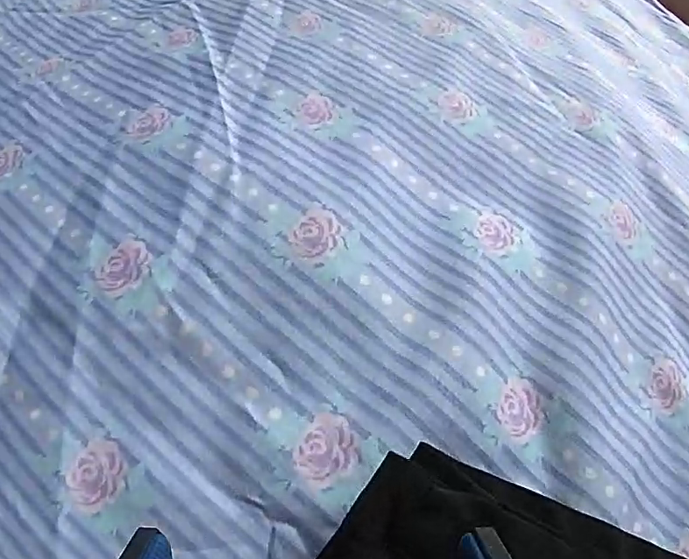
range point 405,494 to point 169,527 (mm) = 67
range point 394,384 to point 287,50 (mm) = 169
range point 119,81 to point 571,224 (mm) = 204
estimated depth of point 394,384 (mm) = 161
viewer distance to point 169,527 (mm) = 131
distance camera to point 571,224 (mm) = 205
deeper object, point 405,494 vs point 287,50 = point 287,50
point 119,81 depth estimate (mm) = 221
